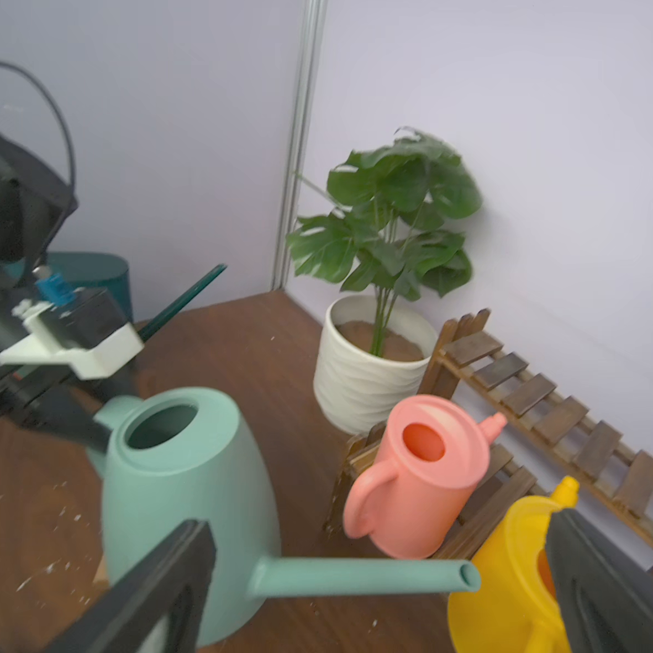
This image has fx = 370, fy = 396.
**If the gripper traveled in a straight line from the camera to each object, which trip would be shorter, the yellow can at (503, 619) or the pink spout at (491, 426)?**
The yellow can

**Scanning the camera image from right to left, does the yellow can at (503, 619) show up later than the gripper?**
No

**If a scanner read this picture from top to bottom, which of the yellow can at (503, 619) or the pink spout at (491, 426) would get scanned first?**
The pink spout

